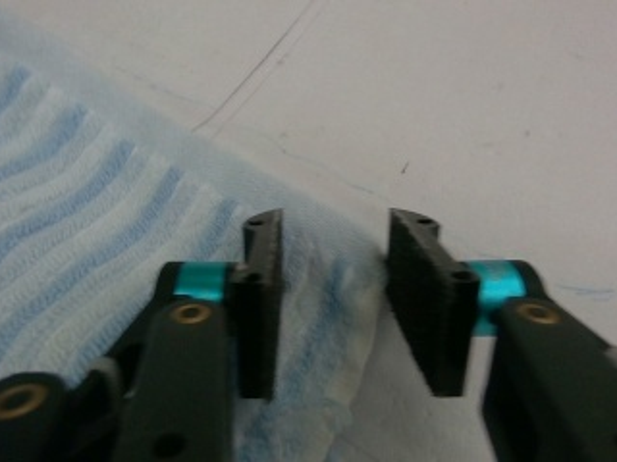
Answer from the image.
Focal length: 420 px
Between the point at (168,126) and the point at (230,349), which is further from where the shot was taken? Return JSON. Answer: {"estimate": "point at (168,126)"}
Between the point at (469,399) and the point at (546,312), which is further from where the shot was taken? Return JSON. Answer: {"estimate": "point at (469,399)"}
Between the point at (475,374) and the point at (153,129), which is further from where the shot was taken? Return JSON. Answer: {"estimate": "point at (153,129)"}
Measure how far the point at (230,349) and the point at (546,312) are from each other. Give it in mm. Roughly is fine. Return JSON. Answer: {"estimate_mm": 51}
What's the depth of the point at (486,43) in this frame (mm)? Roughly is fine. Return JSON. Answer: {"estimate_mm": 143}
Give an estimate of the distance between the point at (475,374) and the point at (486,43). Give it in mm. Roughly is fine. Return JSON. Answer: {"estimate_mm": 112}
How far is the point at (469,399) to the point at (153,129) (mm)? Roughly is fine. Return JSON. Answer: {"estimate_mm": 115}
